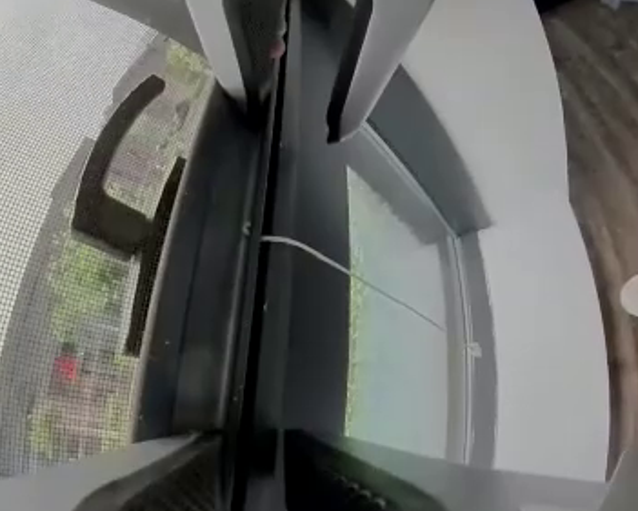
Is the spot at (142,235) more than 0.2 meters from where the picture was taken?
Nope
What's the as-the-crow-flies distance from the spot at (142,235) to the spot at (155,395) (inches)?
3.2
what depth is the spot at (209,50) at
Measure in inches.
4.4
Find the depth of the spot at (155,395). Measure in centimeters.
7.4
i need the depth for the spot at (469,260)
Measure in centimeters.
90.9
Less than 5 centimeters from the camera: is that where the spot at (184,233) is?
Nope
